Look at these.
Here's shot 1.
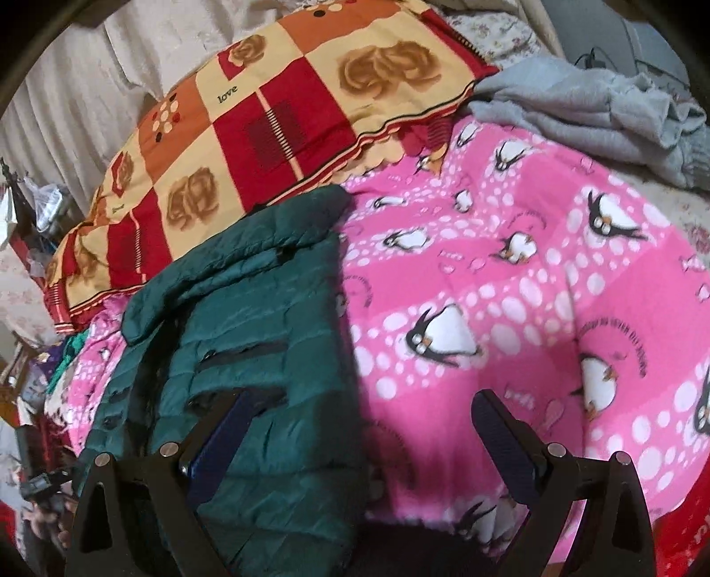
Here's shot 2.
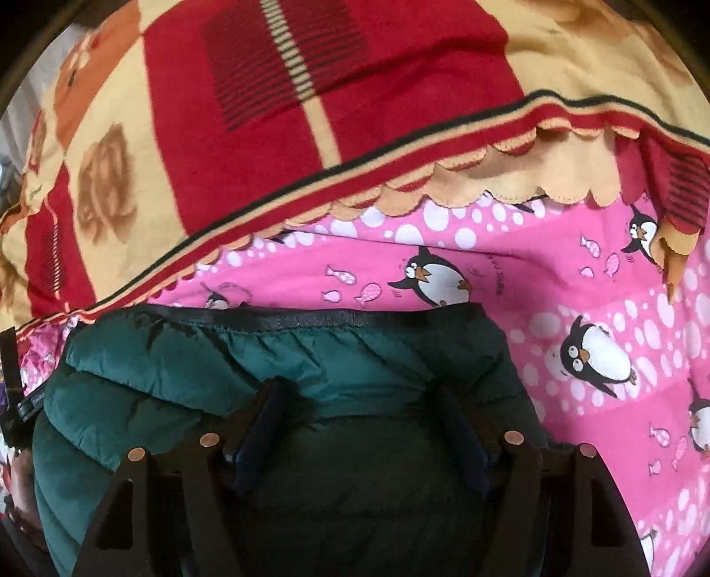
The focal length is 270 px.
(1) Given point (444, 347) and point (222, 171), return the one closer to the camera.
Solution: point (444, 347)
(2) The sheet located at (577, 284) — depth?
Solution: 13.1 cm
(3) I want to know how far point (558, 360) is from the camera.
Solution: 11.7 cm
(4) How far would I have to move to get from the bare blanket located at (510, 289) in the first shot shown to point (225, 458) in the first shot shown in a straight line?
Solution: 21.2 cm
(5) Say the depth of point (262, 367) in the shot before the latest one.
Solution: 20.0 cm
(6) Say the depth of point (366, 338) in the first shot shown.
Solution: 20.9 cm
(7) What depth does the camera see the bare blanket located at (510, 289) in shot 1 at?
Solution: 19.0 cm
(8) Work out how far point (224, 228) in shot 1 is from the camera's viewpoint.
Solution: 54.2 cm
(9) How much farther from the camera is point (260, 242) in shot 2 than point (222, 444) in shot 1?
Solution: 13.3 cm
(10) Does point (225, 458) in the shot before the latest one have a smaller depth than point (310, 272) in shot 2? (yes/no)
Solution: yes
